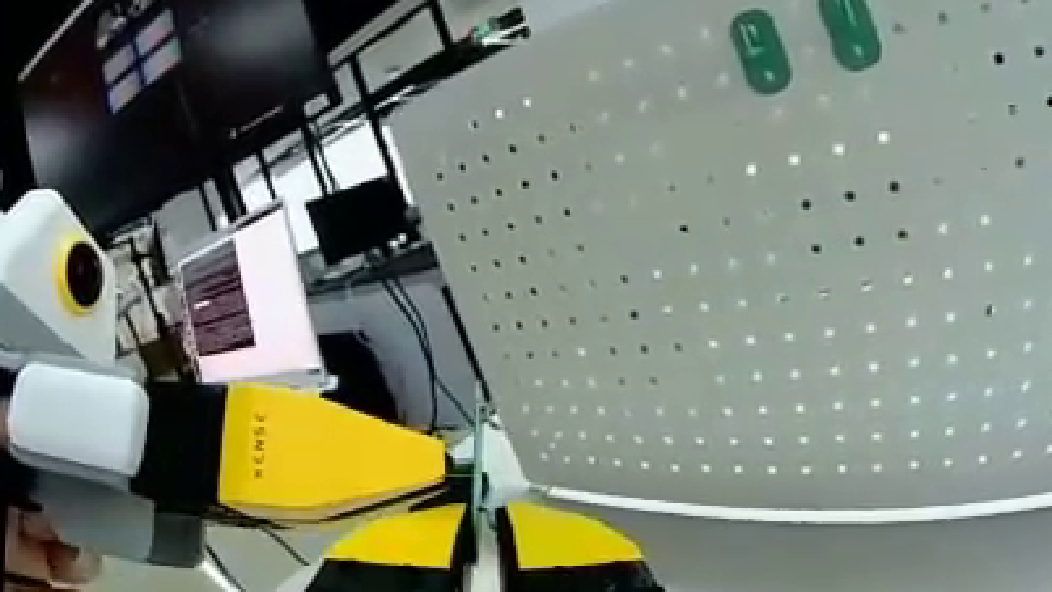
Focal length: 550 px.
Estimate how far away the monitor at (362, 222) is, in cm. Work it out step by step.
Physical span ≈ 35.9 cm
Edge pixels: (350, 186), (371, 249)
Apparent span = √((371 − 350)² + (249 − 186)²) = 66 px
Depth = focal length × physical span / apparent span = 550 × 35.9 / 66 = 299.2 cm
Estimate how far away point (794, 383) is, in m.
0.294
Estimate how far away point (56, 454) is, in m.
0.081
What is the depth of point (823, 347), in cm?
27.5
